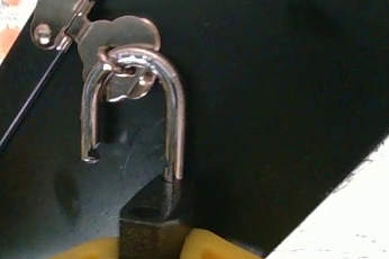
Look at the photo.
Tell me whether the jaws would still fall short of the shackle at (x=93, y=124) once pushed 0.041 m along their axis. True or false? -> false
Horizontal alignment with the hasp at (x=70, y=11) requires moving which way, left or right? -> Measured against the claw, the hasp at (x=70, y=11) lies left.
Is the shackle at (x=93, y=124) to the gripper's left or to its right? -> Relative to the gripper, the shackle at (x=93, y=124) is on the left.
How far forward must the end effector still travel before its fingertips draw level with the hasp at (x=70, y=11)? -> The forward offset of the hasp at (x=70, y=11) from the gripper's fingertips along the gripper's axis is 4.1 cm.
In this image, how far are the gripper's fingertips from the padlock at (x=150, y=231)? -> Measured at the fingertips, my distance to the padlock at (x=150, y=231) is 2.2 cm.
